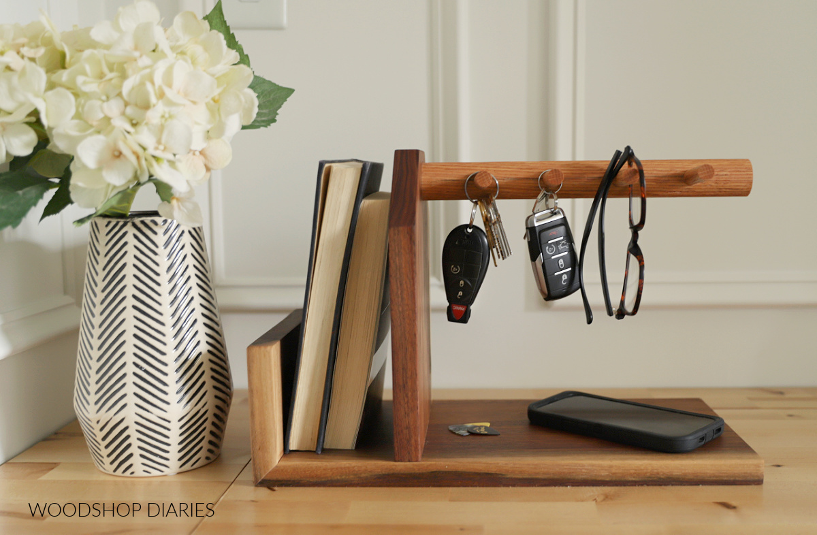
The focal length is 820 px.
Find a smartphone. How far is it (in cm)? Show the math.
Position in the image: (626, 421)
Edge pixels: (527, 407), (719, 434)
Apparent span = √((719 − 527)² + (434 − 407)²) = 194 px
Real span ≈ 15.8 cm
Depth = focal length × real span ÷ apparent span = 820 × 15.8 ÷ 194 = 66.8 cm
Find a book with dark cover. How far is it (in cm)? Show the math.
Position in the image: (321, 193)
Edge pixels: (286, 450), (350, 159)
Apparent span = √((350 − 286)² + (450 − 159)²) = 298 px
Real span ≈ 23.4 cm
Depth = focal length × real span ÷ apparent span = 820 × 23.4 ÷ 298 = 64.4 cm
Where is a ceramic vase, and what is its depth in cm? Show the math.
Position in the image: (150, 350)
Edge pixels: (144, 212), (156, 474)
Apparent span = √((156 − 144)² + (474 − 212)²) = 262 px
Real span ≈ 20.2 cm
Depth = focal length × real span ÷ apparent span = 820 × 20.2 ÷ 262 = 63.2 cm
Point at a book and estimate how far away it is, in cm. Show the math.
Position in the image: (326, 293)
Edge pixels: (299, 449), (348, 160)
Apparent span = √((348 − 299)² + (449 − 160)²) = 293 px
Real span ≈ 23.0 cm
Depth = focal length × real span ÷ apparent span = 820 × 23.0 ÷ 293 = 64.4 cm
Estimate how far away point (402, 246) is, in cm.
60.7
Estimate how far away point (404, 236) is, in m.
0.607
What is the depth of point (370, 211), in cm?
65.5
